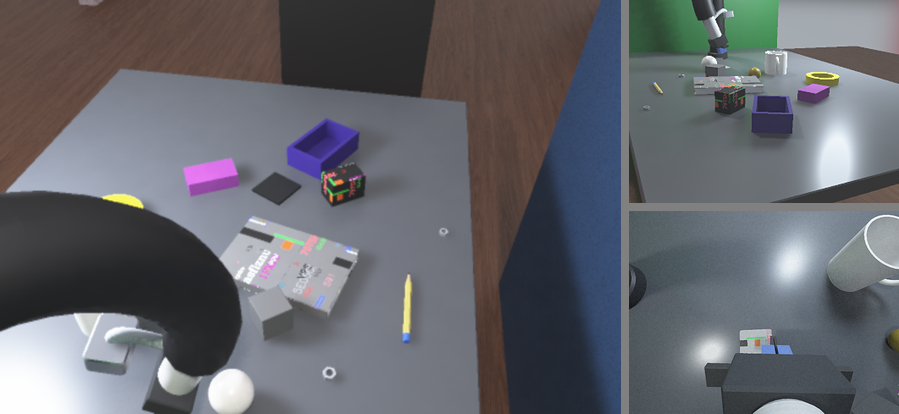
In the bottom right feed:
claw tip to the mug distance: 16.3 centimeters
